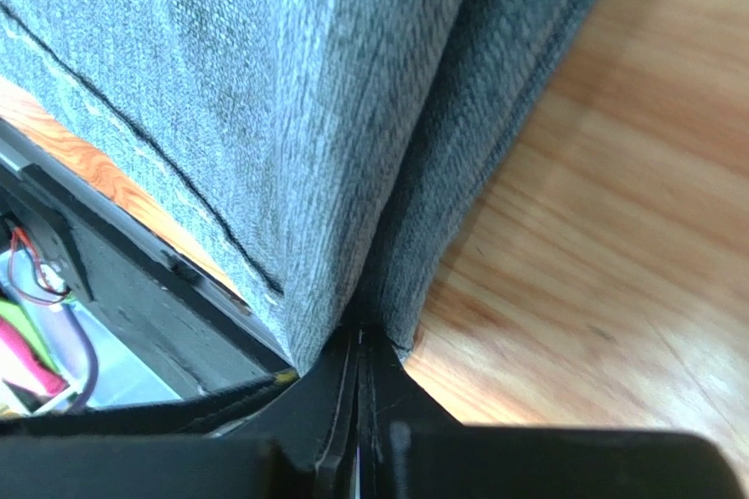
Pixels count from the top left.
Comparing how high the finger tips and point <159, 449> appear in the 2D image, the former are higher.
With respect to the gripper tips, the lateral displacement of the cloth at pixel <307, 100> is 9 mm to the left.
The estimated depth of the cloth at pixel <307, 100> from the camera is 98 mm.
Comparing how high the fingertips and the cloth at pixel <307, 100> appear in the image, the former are lower.
